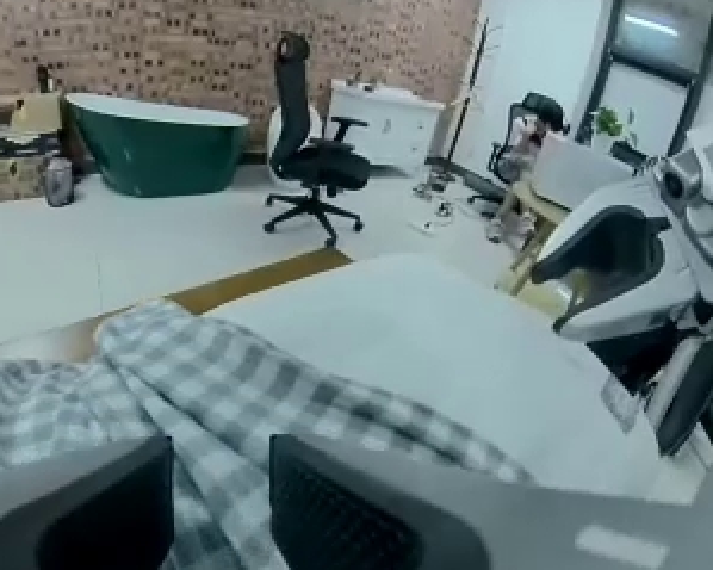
In this photo, of point x=299, y=87 and point x=382, y=96, the more distant one is point x=382, y=96.
The camera sees point x=354, y=20 at a depth of 2.97 metres.
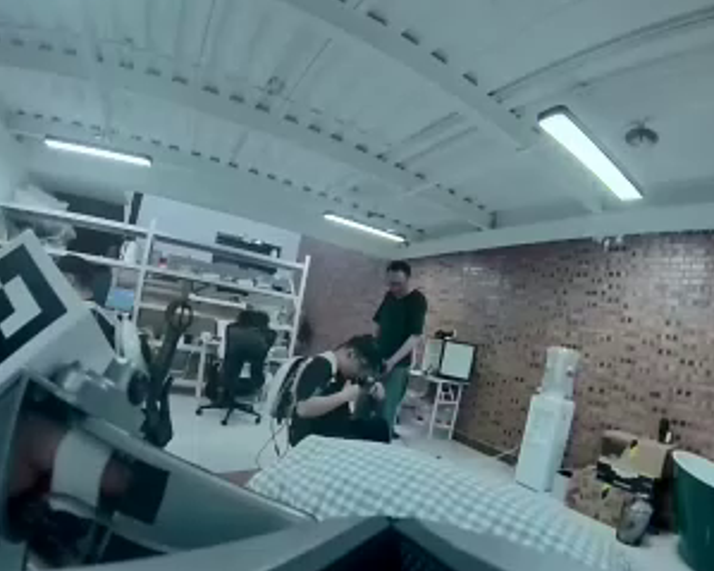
In this photo, of point x=660, y=335 and point x=679, y=433, the more distant one is point x=660, y=335.
The camera sees point x=581, y=459 at a depth of 2.53 metres.
